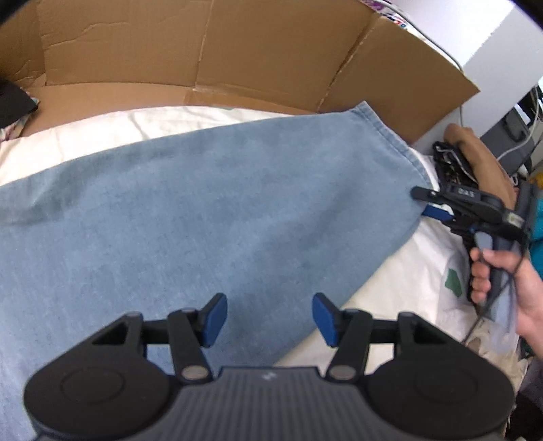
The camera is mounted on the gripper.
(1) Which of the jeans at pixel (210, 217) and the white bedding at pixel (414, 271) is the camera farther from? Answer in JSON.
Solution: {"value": "white bedding"}
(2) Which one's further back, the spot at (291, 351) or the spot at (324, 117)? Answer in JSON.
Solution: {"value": "spot at (324, 117)"}
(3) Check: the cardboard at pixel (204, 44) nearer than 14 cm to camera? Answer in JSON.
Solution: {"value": false}
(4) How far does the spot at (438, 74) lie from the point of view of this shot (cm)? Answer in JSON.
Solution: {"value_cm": 26.7}
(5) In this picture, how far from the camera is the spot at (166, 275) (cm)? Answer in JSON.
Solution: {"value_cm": 18.9}
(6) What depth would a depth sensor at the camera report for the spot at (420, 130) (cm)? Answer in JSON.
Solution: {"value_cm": 38.8}
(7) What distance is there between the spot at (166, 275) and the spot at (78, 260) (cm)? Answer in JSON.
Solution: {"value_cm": 8.0}
